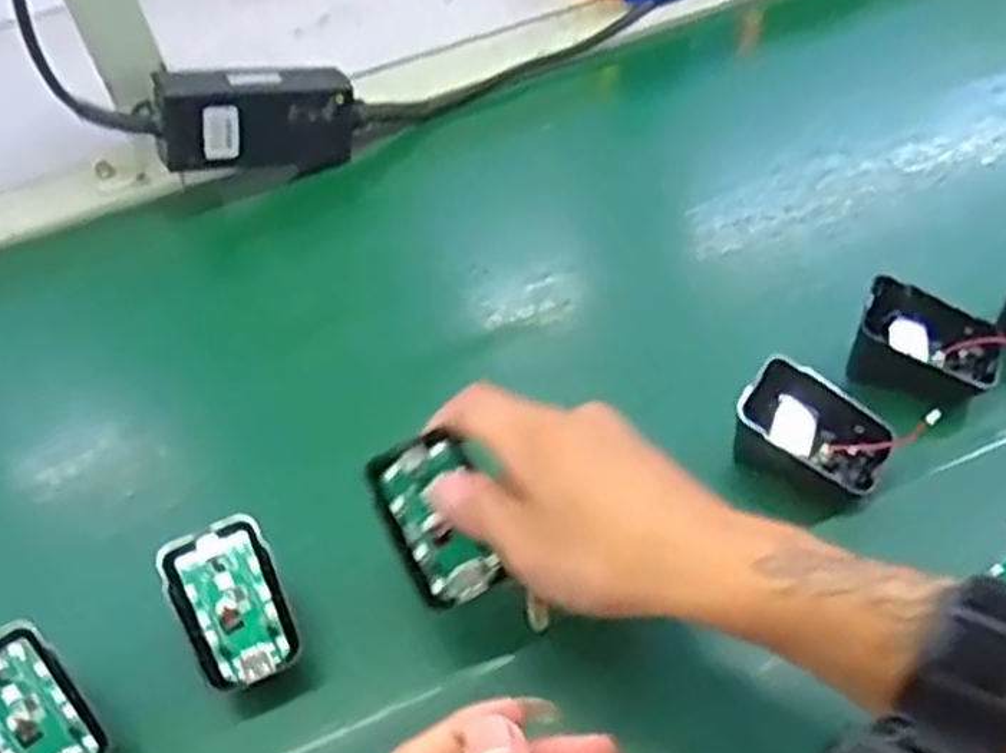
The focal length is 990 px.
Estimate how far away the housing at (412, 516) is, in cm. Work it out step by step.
Edge pixels: (405, 442), (478, 599)
Physical span ≈ 7.1 cm
Apparent span = sqrt((478 - 405)^2 + (599 - 442)^2) = 173 px
Distance = focal length * physical span / apparent span = 990 * 7.1 / 173 = 40.6 cm
